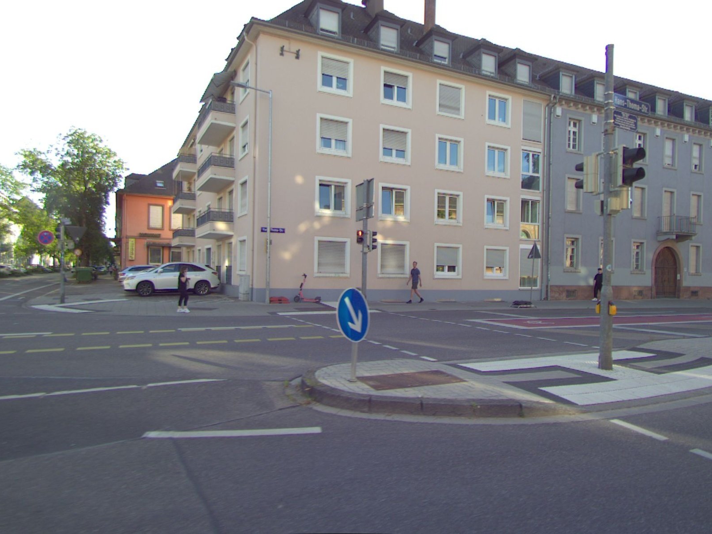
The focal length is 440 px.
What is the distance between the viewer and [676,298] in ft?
92.7

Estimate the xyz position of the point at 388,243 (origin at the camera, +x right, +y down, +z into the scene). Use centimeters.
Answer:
(155, -108, 2126)

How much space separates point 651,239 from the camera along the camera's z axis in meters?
29.5

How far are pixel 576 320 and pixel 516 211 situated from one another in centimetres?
1214

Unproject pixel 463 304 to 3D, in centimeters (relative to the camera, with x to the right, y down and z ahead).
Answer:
(482, 160, 1978)

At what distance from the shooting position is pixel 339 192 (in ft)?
67.6

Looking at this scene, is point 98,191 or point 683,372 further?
point 98,191

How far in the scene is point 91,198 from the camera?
38551 millimetres

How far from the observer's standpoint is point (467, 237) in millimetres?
23302

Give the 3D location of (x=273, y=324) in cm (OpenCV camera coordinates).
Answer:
(-214, 143, 1123)

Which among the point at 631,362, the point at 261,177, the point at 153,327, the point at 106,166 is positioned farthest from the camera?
the point at 106,166

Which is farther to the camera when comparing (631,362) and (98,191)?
(98,191)

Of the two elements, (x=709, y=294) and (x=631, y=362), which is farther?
(x=709, y=294)

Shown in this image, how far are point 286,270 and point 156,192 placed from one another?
98.9 ft

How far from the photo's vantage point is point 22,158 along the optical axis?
38.1 meters

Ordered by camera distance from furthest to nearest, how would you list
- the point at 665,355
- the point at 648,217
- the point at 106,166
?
the point at 106,166, the point at 648,217, the point at 665,355

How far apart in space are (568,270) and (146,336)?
24.4 meters

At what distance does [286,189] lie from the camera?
747 inches

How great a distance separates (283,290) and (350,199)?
16.8 feet

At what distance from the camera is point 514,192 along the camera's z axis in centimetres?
2468

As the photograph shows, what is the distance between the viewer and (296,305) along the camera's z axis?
56.7 ft

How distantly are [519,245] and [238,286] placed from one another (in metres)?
15.5

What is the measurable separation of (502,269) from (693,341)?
16.2 metres
